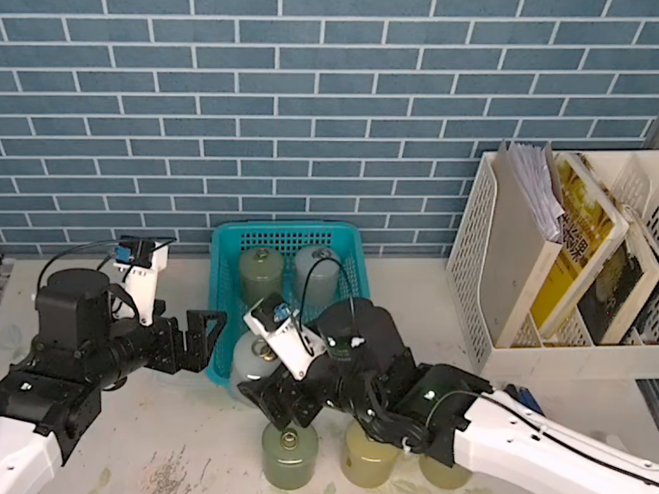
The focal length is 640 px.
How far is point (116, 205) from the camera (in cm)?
118.2
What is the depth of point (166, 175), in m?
1.127
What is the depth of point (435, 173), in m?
1.126
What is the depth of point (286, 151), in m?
1.086
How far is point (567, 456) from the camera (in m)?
0.504
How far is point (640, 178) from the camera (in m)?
1.002
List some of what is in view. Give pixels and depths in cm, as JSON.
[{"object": "yellow book", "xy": [593, 223], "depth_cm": 94.5}, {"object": "black book", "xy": [616, 296], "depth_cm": 100.3}, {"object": "white perforated file holder", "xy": [561, 262], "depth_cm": 101.6}, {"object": "beige pressure file folder", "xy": [521, 253], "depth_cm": 84.4}]
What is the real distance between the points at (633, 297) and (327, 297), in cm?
48.7
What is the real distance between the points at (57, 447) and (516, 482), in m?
0.392
